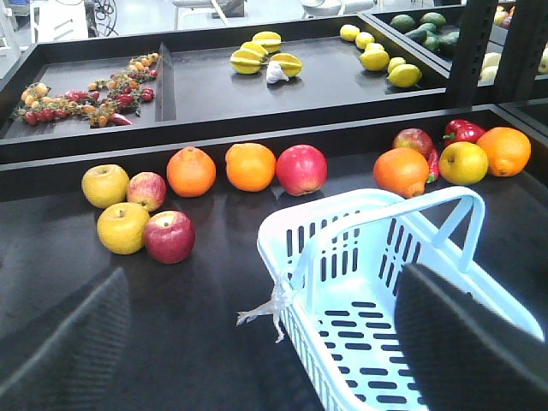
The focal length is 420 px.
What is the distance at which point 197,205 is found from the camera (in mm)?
787

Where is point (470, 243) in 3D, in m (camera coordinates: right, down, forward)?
(0.203, 0.056, 0.425)

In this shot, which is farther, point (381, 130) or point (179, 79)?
point (179, 79)

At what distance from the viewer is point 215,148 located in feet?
2.735

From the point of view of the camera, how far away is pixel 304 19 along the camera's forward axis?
4.906 ft

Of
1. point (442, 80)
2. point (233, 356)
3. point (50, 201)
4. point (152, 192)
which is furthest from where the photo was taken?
point (442, 80)

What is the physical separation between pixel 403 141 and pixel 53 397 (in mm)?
818

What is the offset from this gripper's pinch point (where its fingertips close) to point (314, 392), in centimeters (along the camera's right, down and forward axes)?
(5.5, 20.4, 36.7)

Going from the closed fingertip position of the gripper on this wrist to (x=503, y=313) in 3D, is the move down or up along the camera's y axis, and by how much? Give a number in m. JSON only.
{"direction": "down", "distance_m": 0.091}

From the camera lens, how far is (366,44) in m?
1.405

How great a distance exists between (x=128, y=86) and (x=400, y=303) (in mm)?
1203

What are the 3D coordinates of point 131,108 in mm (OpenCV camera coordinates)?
(-357, -209, 1132)

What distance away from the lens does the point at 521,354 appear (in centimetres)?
7.4

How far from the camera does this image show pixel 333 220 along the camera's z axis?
1.809 feet

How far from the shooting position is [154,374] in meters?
0.512

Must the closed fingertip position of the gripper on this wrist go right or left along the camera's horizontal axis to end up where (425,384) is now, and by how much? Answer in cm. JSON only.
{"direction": "right", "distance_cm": 3.9}

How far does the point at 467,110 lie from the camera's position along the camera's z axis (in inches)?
35.91

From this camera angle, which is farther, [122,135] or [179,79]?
[179,79]

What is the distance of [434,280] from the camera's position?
10.5 centimetres

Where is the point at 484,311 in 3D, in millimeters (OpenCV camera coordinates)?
(47, 27, 92)

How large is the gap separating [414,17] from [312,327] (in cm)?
148.3

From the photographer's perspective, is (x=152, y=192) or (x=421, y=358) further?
(x=152, y=192)

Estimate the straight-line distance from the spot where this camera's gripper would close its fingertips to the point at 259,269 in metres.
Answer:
0.536

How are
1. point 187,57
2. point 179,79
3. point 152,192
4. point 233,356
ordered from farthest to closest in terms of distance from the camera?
point 187,57
point 179,79
point 152,192
point 233,356

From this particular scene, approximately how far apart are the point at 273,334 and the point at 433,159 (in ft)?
1.582

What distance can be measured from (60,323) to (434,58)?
1245 millimetres

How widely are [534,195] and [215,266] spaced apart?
57.9cm
